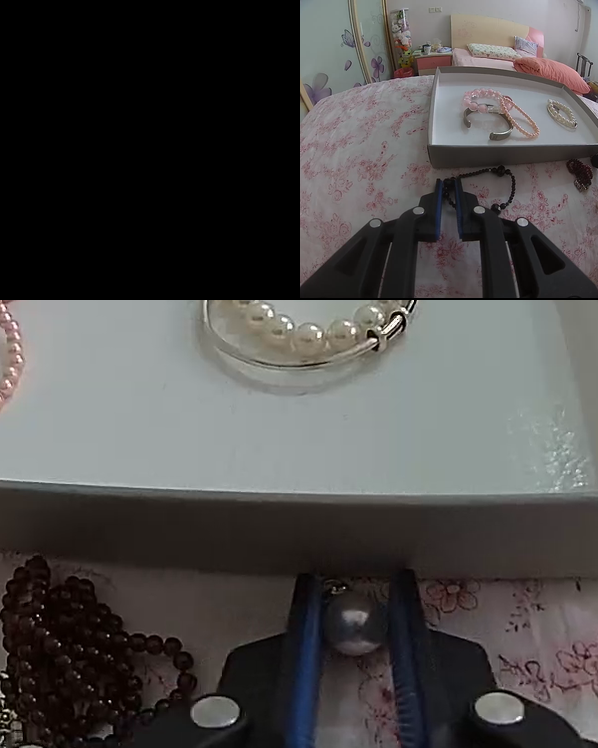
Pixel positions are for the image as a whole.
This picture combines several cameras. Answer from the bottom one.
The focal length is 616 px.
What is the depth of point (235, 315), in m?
0.189
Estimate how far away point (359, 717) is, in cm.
11.5
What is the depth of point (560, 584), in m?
0.131
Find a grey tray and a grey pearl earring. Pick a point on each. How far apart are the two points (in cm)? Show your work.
Grey tray: at (199, 515), depth ~ 11.1 cm
Grey pearl earring: at (355, 627), depth ~ 11.8 cm
Gap across the image ~ 3.7 cm
Depth gap = 11.8 - 11.1 = 0.7 cm
Distance = sqrt(gap across the image**2 + depth gap**2) = sqrt(3.7**2 + 0.7**2) = 3.8 cm
